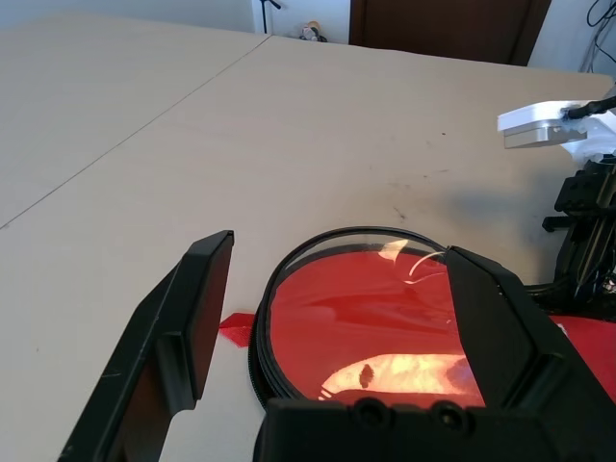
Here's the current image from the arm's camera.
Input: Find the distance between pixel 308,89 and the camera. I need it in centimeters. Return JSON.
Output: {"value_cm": 56.7}
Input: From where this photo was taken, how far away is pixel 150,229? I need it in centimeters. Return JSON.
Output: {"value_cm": 36.1}
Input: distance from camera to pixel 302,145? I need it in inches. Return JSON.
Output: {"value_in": 18.1}
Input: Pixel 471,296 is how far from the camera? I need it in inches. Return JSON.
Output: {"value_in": 4.3}
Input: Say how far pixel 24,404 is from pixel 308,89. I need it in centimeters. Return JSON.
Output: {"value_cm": 49.5}
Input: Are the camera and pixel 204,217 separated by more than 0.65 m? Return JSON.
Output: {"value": false}
